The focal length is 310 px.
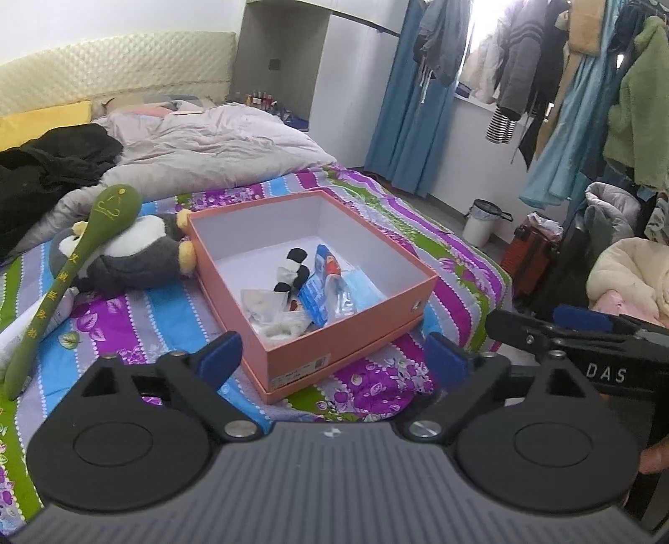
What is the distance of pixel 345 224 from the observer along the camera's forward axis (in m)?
0.659

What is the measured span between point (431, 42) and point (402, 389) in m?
1.499

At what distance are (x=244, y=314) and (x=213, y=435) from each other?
0.312 metres

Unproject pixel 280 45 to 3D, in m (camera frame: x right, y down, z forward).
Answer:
(-0.404, -1.619, 1.905)

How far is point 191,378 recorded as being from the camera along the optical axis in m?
0.077

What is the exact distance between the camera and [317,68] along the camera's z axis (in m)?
1.795

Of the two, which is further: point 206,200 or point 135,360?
point 206,200

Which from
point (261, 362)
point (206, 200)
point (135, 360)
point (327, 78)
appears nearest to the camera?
point (261, 362)

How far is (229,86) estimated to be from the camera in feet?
6.094

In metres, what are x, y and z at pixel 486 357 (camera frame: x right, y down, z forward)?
(0.052, 0.032, 0.095)

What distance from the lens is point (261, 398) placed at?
0.388 m

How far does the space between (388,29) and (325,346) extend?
244.0 centimetres

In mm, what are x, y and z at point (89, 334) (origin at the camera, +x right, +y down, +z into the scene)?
(-408, 119, 393)

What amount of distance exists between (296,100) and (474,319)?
1.977 meters

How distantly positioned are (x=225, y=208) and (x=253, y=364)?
1.050 feet

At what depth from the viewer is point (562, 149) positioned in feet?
3.104

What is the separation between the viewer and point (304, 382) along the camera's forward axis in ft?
1.340

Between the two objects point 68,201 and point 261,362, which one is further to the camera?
point 68,201

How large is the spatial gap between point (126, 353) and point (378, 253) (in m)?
0.482

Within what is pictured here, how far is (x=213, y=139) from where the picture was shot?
102.4 cm

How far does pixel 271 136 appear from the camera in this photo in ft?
3.936

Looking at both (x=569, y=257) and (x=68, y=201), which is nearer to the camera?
(x=68, y=201)

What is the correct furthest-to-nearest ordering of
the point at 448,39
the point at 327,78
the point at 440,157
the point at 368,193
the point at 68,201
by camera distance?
the point at 440,157 → the point at 327,78 → the point at 448,39 → the point at 368,193 → the point at 68,201
